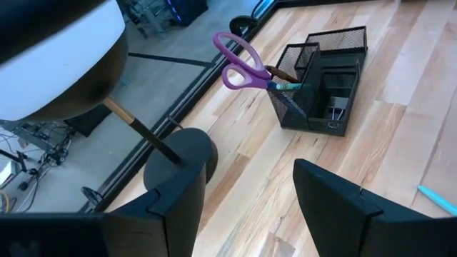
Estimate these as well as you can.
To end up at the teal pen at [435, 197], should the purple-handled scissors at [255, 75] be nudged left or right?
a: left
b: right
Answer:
b: right
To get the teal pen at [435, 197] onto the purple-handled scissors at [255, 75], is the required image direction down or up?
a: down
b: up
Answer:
b: up
